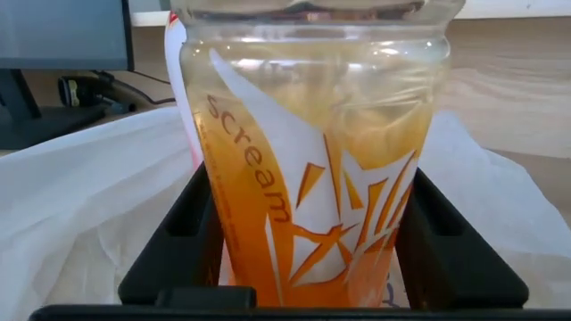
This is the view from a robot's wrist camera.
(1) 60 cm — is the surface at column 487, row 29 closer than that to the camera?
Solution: yes
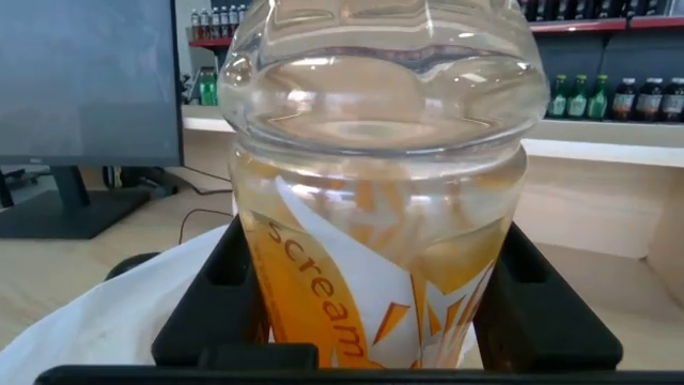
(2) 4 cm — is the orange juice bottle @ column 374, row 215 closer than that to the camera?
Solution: no
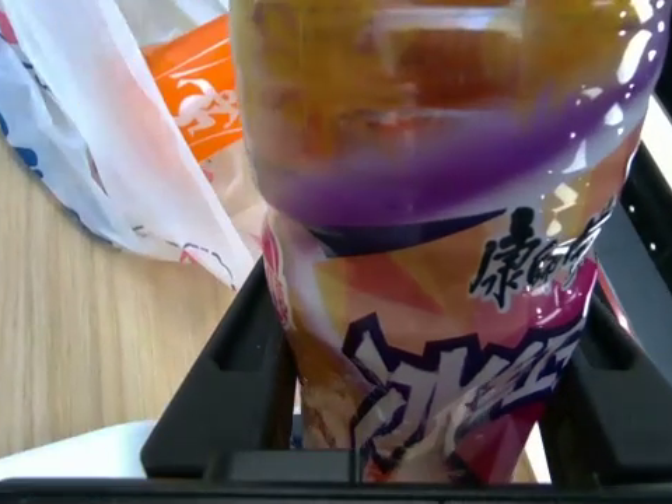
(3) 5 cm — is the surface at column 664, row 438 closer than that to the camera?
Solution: no
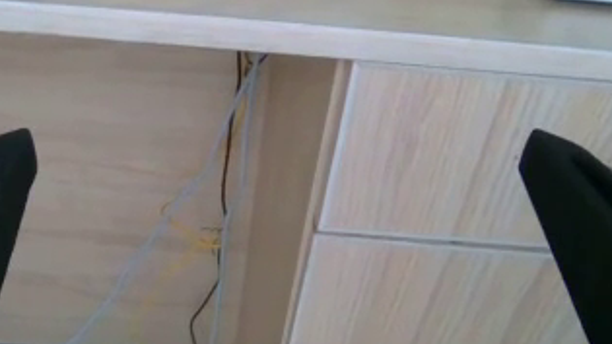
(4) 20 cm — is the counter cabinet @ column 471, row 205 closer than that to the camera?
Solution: no
